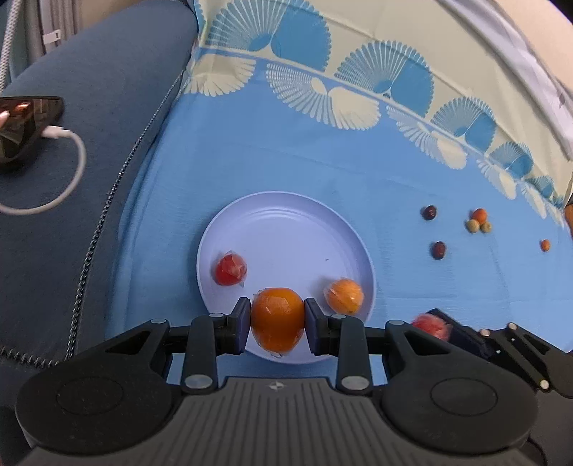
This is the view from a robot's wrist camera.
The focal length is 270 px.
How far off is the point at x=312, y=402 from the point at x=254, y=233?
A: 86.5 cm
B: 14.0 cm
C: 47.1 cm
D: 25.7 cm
D
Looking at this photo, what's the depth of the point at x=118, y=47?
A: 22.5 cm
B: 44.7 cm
A
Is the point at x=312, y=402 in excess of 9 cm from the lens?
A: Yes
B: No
B
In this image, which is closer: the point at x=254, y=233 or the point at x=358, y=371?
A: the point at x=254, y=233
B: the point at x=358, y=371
B
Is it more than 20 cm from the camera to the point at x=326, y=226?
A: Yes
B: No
A
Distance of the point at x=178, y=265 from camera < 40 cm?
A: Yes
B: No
A
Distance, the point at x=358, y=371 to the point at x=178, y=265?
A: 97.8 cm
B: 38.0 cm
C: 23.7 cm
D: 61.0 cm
C
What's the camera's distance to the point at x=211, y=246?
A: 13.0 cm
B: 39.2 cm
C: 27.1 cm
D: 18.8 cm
C
